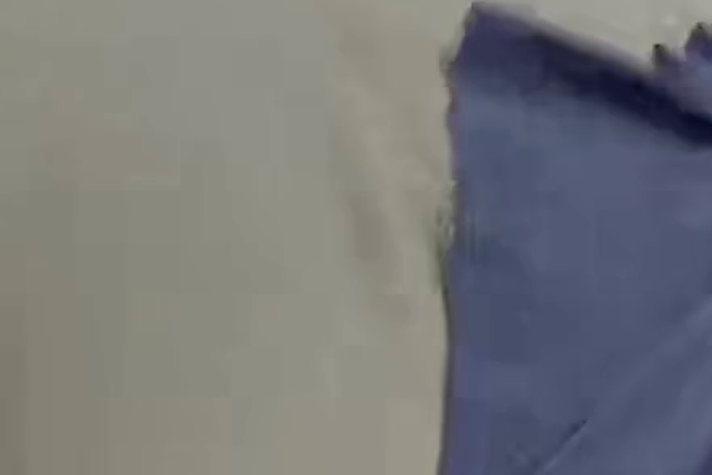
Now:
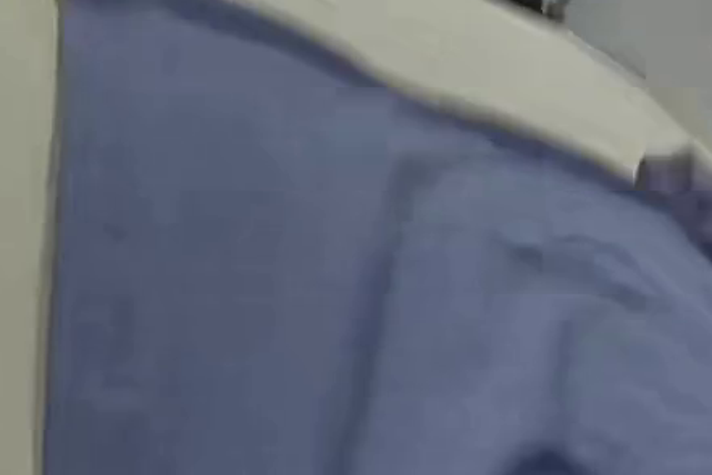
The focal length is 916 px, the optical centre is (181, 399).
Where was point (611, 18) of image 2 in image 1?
out of view
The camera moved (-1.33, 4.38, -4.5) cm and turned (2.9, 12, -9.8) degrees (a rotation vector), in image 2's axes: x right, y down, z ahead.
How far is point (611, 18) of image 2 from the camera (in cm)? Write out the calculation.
Match in image 1: out of view, so can't triangulate
Depth by eye: about 303.7 cm
